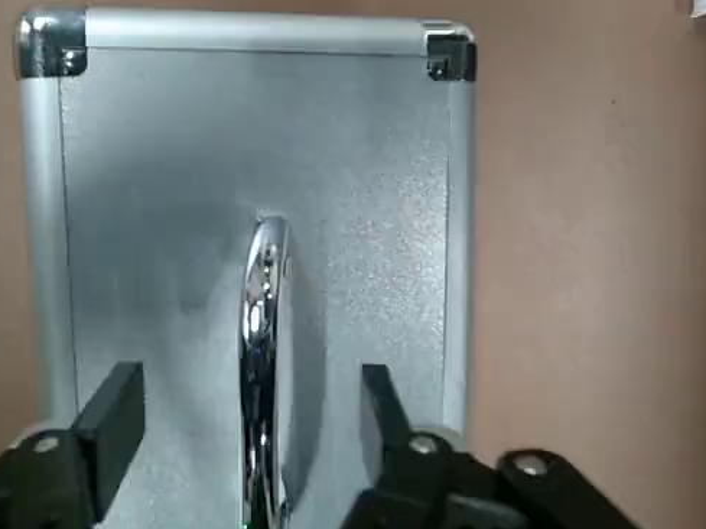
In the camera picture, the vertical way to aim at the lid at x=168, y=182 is up.
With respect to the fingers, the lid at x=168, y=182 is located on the left.
